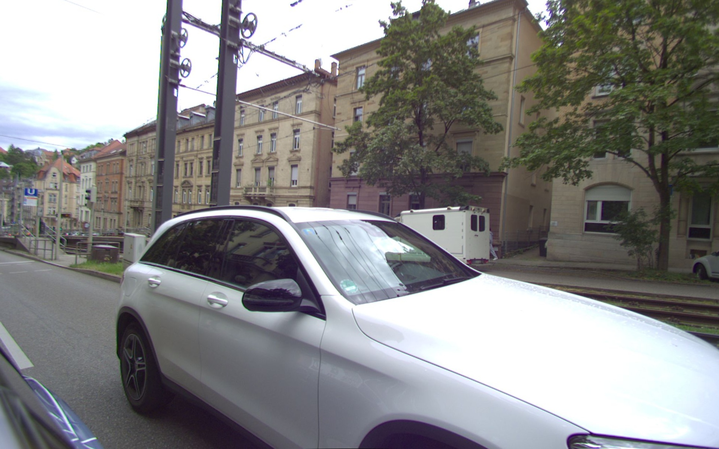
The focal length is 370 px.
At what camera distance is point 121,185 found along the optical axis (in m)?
68.2

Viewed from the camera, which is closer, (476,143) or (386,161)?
(386,161)

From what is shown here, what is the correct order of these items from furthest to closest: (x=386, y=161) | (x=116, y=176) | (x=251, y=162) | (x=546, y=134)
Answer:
(x=116, y=176)
(x=251, y=162)
(x=386, y=161)
(x=546, y=134)

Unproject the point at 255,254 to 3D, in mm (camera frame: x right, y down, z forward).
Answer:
(-1017, 311, 3847)

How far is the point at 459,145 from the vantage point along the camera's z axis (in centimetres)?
2454

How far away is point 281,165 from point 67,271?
24406 mm

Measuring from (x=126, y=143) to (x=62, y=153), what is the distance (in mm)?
70901

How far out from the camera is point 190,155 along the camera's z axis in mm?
49572

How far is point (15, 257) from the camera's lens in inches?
873

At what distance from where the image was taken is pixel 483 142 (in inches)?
918

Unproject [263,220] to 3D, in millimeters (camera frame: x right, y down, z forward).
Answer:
(-841, -19, 3481)

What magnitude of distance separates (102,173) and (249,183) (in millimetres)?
53073

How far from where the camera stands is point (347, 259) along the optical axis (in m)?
3.63

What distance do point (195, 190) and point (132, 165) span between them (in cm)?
2417

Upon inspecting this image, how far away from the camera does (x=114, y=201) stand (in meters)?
69.7

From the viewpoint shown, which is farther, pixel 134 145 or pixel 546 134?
pixel 134 145

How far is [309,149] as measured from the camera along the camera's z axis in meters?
34.2

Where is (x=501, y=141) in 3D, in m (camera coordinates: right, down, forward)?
(8.92, -4.78, 22.60)

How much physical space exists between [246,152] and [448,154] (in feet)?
85.0

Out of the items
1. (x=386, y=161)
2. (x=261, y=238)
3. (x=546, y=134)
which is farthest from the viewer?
(x=386, y=161)

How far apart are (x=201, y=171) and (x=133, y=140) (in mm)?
25829

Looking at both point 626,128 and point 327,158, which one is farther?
point 327,158

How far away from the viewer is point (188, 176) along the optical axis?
1966 inches
